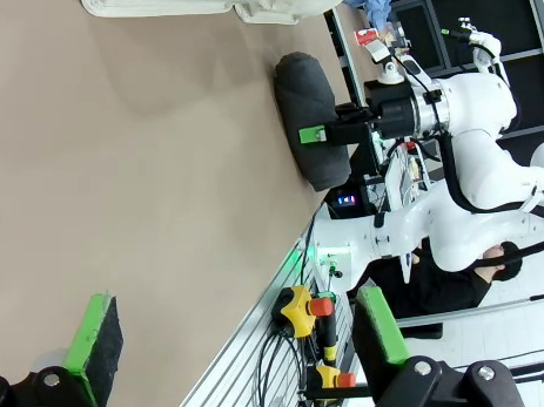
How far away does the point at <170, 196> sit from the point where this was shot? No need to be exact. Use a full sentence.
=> The camera is separated from the point at <170, 196> by 36 centimeters.
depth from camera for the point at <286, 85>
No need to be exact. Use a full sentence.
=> Measured from the camera, the point at <286, 85> is 61 centimeters away.
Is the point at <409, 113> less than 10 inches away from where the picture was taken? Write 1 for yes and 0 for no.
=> 0
